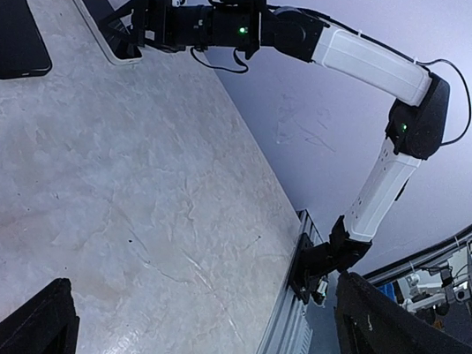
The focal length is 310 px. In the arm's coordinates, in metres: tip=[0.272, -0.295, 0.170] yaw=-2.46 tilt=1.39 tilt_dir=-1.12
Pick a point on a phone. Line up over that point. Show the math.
Phone: at (15, 51)
Going straight down, the gripper lands at: (26, 330)
Offset right in the image ≈ -0.112 m
Offset up in the image ≈ 0.222 m
Image right, in the arm's axes = (cos(yaw), sin(yaw)) = (cos(-2.46), sin(-2.46)) = (-0.777, -0.630)
Image up, in the arm's axes = (-sin(yaw), cos(yaw)) = (0.630, -0.777)
Move = offset right × image right + offset up × image up = -0.112 × (-0.777, -0.630) + 0.222 × (0.630, -0.777) = (0.227, -0.102) m
Goal = tip + move = (0.272, -0.295) + (0.227, -0.102) = (0.499, -0.397) m
Length of the move = √(0.227² + (-0.102)²) = 0.249 m
Lined up before the move (within 0.02 m)? 0.249 ≥ 0.02, so no
